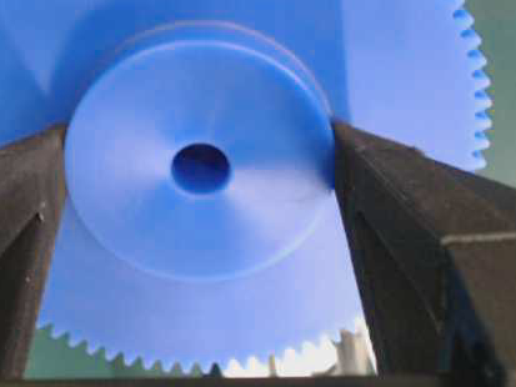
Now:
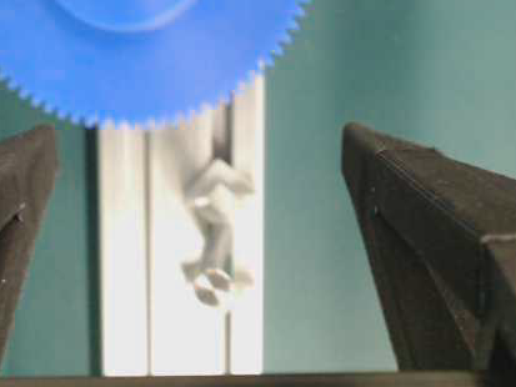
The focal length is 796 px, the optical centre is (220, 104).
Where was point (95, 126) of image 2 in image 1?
hidden
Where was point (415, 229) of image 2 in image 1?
on the gripper
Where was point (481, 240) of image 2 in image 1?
on the gripper
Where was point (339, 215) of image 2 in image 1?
hidden
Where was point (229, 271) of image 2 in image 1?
hidden
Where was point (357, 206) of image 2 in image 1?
on the gripper
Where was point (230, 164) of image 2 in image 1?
hidden
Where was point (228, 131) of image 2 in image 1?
hidden
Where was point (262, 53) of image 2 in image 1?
hidden
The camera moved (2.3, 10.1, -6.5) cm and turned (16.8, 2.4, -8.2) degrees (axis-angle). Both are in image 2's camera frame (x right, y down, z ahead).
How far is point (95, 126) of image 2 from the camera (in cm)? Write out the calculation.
Match in image 1: hidden, so can't triangulate
Depth ≈ 31.5 cm
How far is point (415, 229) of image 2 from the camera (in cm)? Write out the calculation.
Match in image 1: it moves with the camera, so can't triangulate
Depth ≈ 12.0 cm
